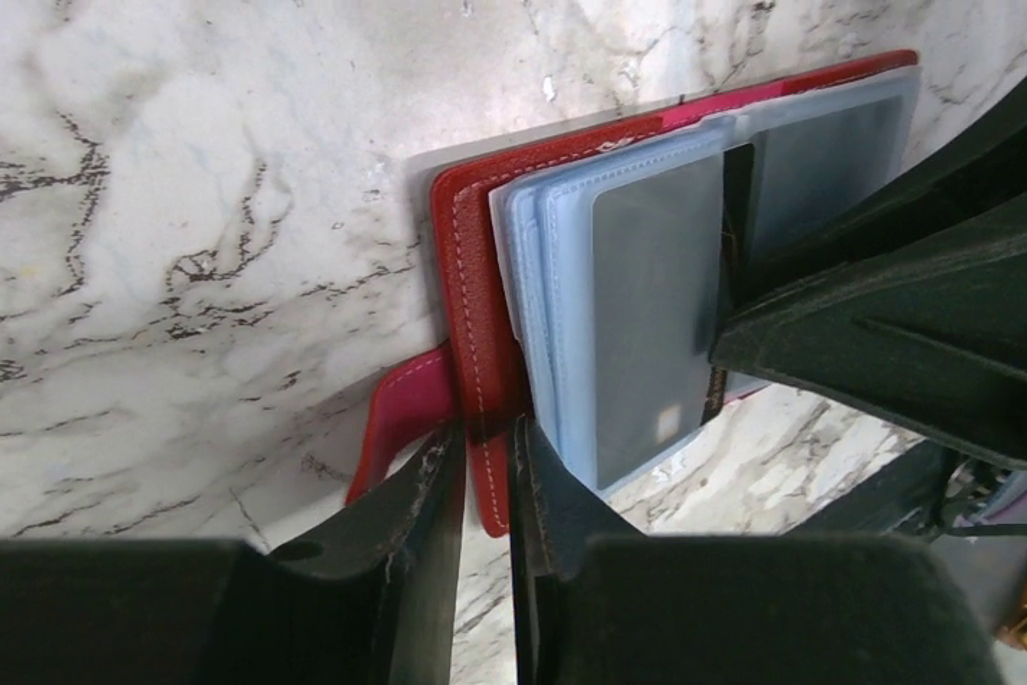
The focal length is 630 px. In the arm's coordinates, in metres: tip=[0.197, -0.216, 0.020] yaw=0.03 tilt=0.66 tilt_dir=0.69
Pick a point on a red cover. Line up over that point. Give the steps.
Red cover: at (469, 310)
Where the gripper would land: (472, 413)
Offset right in the image ≈ -0.004 m
Offset up in the image ≈ 0.032 m
Image right, in the arm's axes = (cos(yaw), sin(yaw)) = (cos(0.03), sin(0.03)) = (1.000, 0.030)
Image up, in the arm's axes = (-sin(yaw), cos(yaw)) = (-0.030, 1.000)
Move = offset right · image right + offset up · image up = -0.004 · (1.000, 0.030) + 0.032 · (-0.030, 1.000) = (-0.005, 0.032) m
New position = tip + move = (0.197, -0.216) + (-0.005, 0.032) = (0.192, -0.184) m
Distance to move = √((-0.005)² + 0.032²) = 0.032 m
Lined up before the move (within 0.02 m)? 0.032 ≥ 0.02, so no
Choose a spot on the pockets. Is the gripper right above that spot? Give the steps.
Pockets: at (653, 317)
Where the gripper would land: (472, 413)
Offset right in the image ≈ 0.046 m
Offset up in the image ≈ 0.021 m
Image right, in the arm's axes = (cos(yaw), sin(yaw)) = (cos(0.03), sin(0.03)) = (1.000, 0.030)
Image up, in the arm's axes = (-sin(yaw), cos(yaw)) = (-0.030, 1.000)
Move = offset right · image right + offset up · image up = 0.046 · (1.000, 0.030) + 0.021 · (-0.030, 1.000) = (0.045, 0.022) m
New position = tip + move = (0.197, -0.216) + (0.045, 0.022) = (0.242, -0.194) m
Distance to move = √(0.045² + 0.022²) = 0.050 m
Lined up (within 0.02 m)? 0.050 ≥ 0.02, so no
